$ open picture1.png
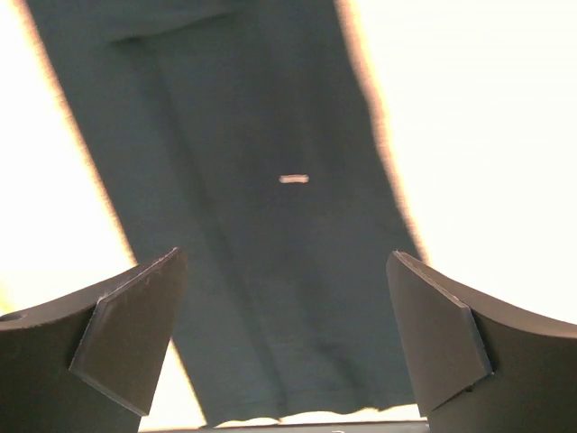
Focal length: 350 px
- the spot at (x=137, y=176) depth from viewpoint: 34.8 cm
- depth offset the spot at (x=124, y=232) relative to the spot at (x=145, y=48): 6.1 cm
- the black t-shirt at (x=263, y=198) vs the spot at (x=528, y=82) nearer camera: The spot at (x=528, y=82)
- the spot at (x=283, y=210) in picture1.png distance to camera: 32.6 cm
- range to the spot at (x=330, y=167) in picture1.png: 30.5 cm
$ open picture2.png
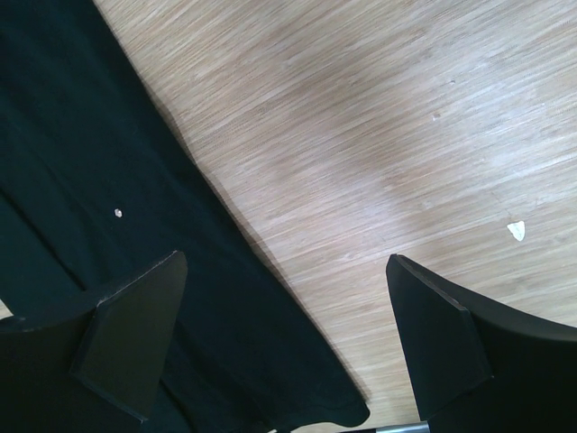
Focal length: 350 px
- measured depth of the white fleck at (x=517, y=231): 22.0 cm
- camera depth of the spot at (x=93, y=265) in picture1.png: 39.2 cm
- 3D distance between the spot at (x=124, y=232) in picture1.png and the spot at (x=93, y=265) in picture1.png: 6.2 cm
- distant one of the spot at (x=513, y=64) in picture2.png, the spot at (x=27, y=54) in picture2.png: The spot at (x=27, y=54) in picture2.png
